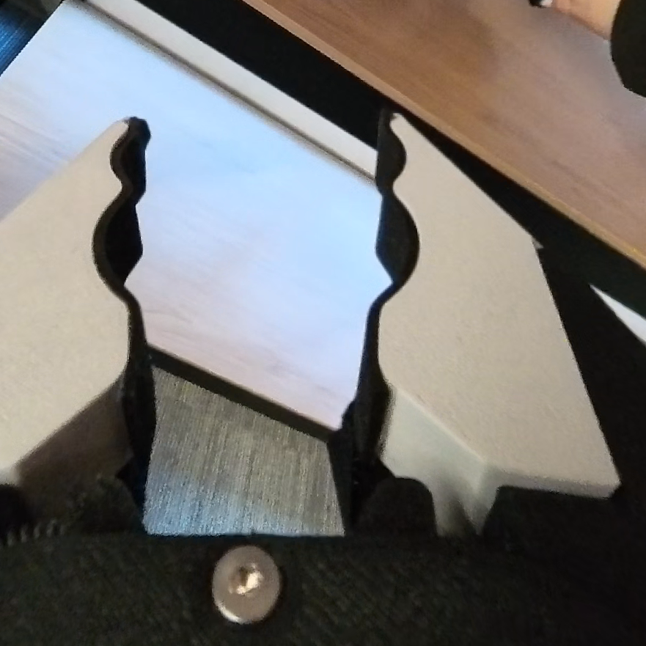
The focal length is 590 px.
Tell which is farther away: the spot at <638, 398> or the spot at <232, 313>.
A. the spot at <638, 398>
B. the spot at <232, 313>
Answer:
B
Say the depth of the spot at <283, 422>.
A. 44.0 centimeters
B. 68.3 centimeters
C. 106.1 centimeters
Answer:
C
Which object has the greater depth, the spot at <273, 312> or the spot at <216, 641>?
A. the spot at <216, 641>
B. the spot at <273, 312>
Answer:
B
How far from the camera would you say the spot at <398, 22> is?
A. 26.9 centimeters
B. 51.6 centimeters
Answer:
B
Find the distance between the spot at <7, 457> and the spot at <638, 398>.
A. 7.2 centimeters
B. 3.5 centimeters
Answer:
A
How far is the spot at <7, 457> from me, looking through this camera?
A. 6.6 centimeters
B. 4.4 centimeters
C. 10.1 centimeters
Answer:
A
